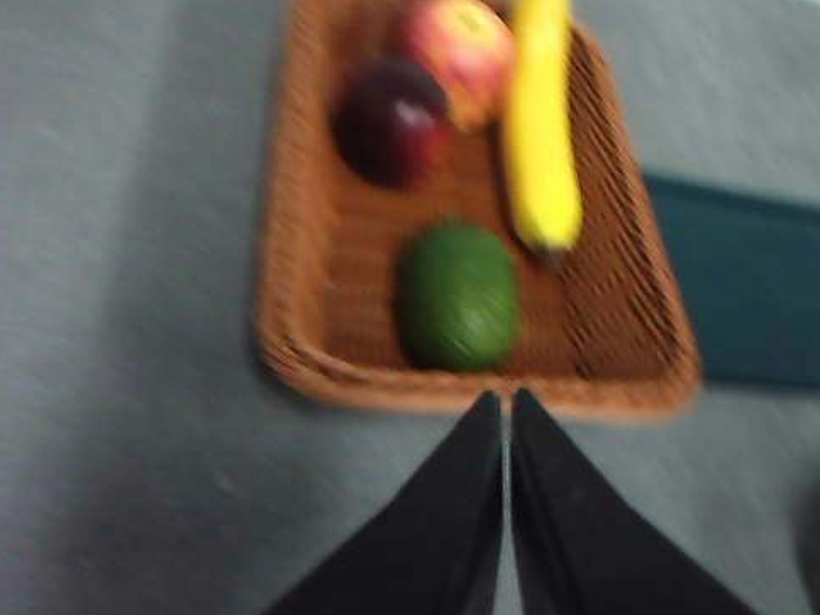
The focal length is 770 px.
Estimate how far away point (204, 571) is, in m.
0.282
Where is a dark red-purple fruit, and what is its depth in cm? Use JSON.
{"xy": [390, 121], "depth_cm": 38.3}
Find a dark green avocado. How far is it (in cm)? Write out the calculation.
Position in the image: (458, 297)
Opposite edges: (395, 295), (517, 295)
Size in the image = 517 − 395 = 122 px
Real size ≈ 5.6 cm
Depth = focal length × real size / size in the image = 770 × 5.6 / 122 = 35.3 cm
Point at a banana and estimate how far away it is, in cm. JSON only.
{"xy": [541, 94], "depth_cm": 45.0}
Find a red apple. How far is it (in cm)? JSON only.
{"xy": [458, 49], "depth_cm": 42.0}
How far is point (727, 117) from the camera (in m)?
0.628
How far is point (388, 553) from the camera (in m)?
0.077
